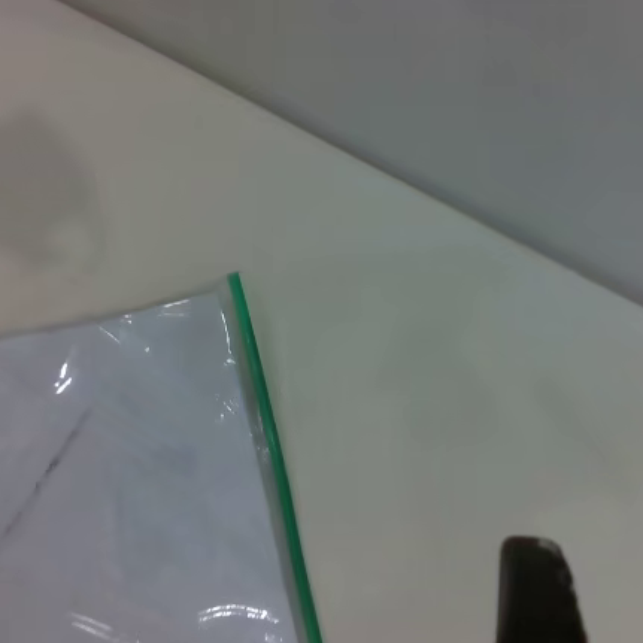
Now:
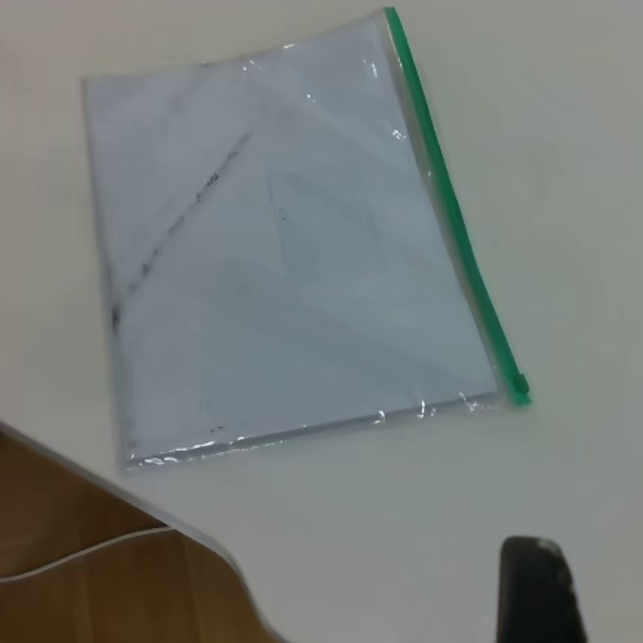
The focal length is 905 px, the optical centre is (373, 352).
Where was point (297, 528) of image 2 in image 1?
out of view
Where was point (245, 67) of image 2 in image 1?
[92, 332]
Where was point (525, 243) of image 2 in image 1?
[345, 529]
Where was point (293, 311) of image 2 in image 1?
[122, 616]
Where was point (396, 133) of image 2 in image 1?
[233, 406]
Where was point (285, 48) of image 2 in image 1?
[132, 308]
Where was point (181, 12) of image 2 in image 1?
[31, 266]
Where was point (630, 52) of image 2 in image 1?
[458, 308]
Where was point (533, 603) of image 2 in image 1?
on the gripper
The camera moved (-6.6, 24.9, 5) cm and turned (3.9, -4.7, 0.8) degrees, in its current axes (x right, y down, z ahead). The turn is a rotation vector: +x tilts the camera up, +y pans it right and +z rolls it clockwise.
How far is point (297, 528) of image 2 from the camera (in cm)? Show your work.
In image 1: out of view, so can't triangulate
Estimated depth ≈ 49.2 cm
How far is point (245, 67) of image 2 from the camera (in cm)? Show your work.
In image 1: (92, 332)
Lens distortion: small
With the camera's turn undone = (92, 332) rotated by (-3.9, 4.7, -0.8) degrees = (172, 397)
Shift in y = 397 - 67 = 330 px
Pixels from centre = 397 - 352 = 45 px
Depth = (focal length · move down - pixels from centre · move ahead) / shift = (905 · 24.9 - 45 · 5) / 330 = (22534.5 - 225) / 330 = 22309.5 / 330 = 67.6 cm
